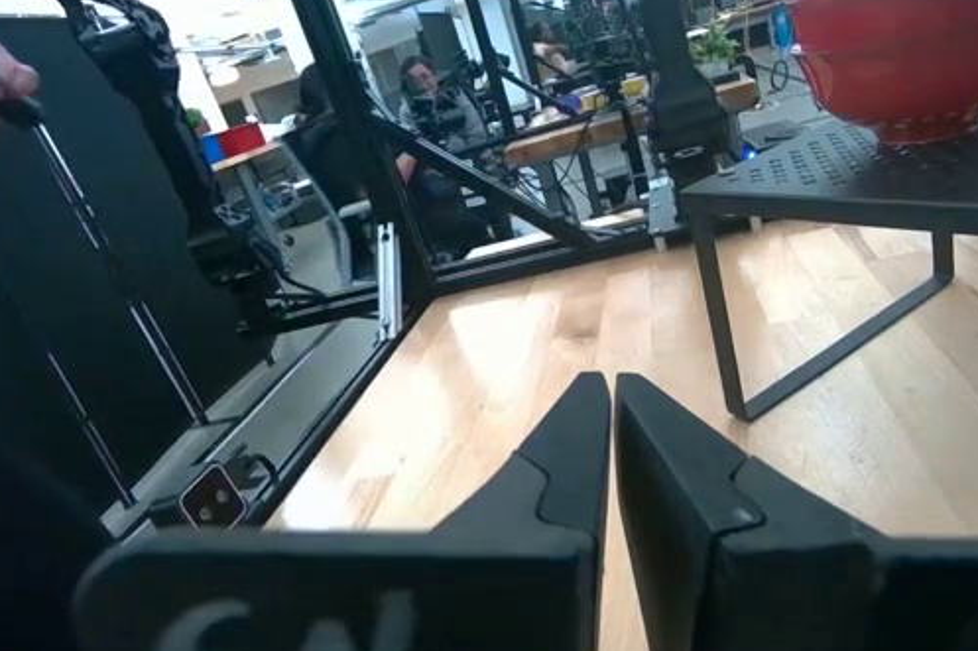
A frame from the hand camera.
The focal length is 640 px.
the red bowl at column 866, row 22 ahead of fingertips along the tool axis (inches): 9.2
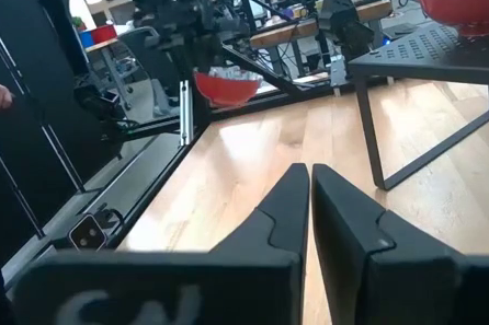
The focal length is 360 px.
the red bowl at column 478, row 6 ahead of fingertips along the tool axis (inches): 8.9
